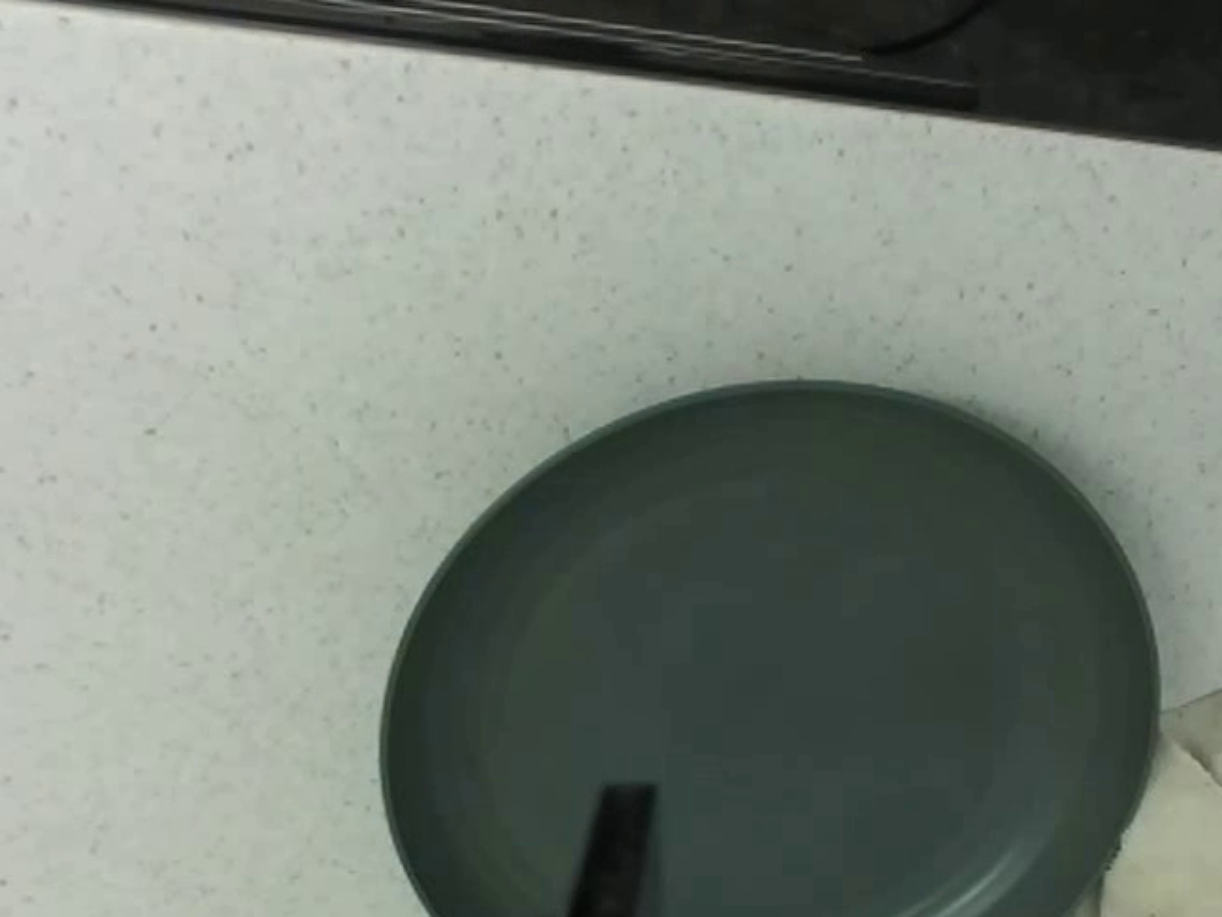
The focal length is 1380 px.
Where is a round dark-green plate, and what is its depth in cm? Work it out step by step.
Pixel: (791, 608)
Edges: (439, 570), (1121, 829)
Size in the image = √((1121 − 439)² + (829 − 570)²) = 730 px
Physical size ≈ 24.5 cm
Distance from the camera = focal length × physical size ÷ size in the image = 1380 × 24.5 ÷ 730 = 46.3 cm
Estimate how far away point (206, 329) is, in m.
0.393
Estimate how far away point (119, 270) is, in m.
0.383
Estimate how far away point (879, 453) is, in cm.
42.9
